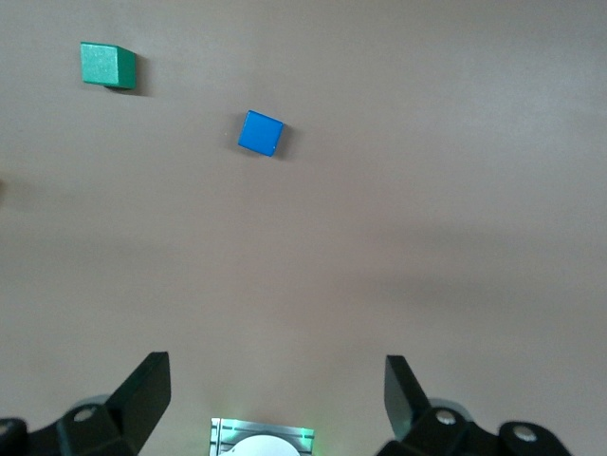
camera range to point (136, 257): 60.2cm
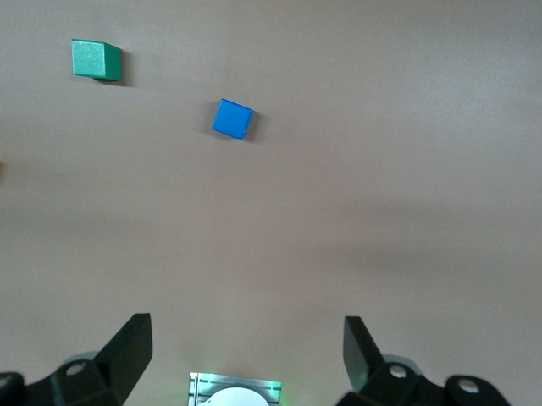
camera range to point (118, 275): 63.0cm
